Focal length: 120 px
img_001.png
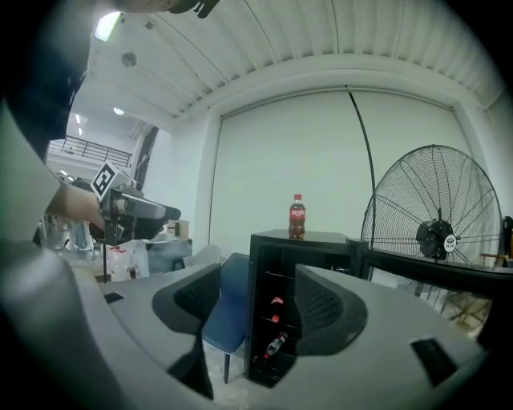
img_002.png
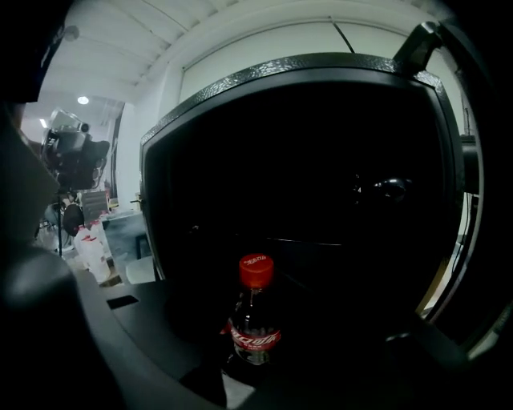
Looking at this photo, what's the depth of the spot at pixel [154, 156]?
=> 14.4cm
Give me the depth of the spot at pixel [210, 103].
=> 8.0cm
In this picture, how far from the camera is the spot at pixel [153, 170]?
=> 14.7cm
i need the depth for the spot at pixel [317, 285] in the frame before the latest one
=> 6.2cm
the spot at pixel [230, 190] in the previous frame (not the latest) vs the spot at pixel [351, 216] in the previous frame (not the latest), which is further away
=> The spot at pixel [230, 190] in the previous frame (not the latest)
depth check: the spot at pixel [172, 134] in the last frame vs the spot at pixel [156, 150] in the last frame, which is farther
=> The spot at pixel [156, 150] in the last frame
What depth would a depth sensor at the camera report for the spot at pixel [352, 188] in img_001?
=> 82.8cm
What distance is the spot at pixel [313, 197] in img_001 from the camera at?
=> 96.3cm
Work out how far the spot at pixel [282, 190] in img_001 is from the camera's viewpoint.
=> 109.1cm
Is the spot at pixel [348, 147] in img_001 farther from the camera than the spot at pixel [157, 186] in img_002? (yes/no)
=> Yes
